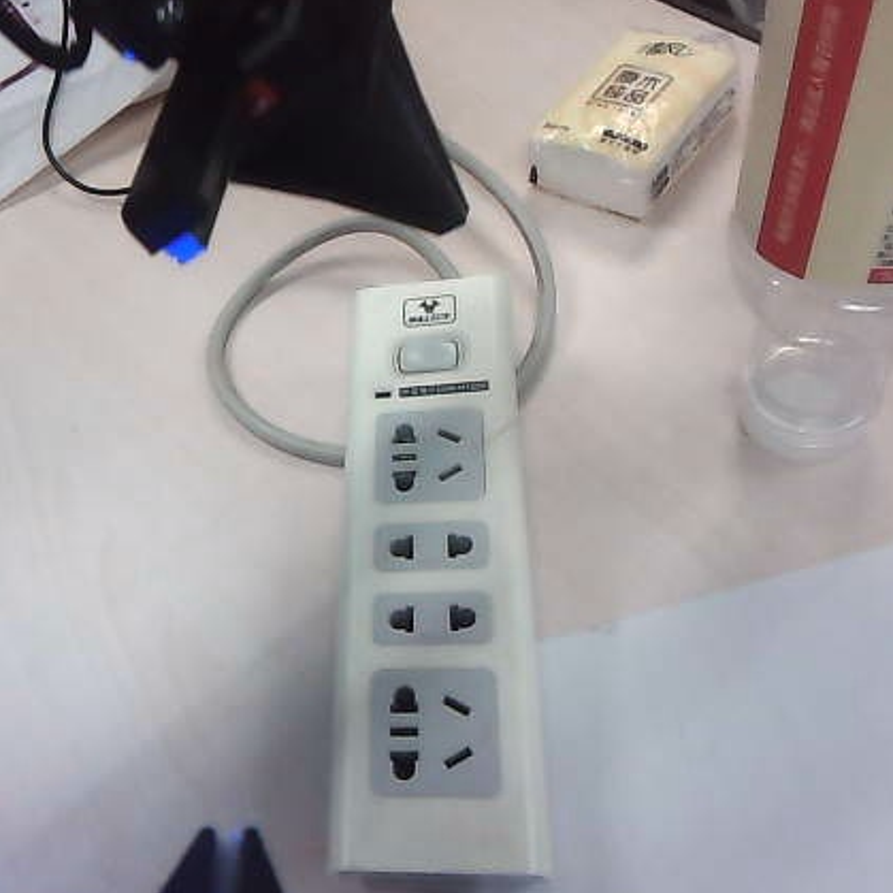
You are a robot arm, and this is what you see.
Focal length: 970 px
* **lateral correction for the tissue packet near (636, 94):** Right.
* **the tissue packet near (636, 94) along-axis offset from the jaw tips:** 35.2 centimeters.
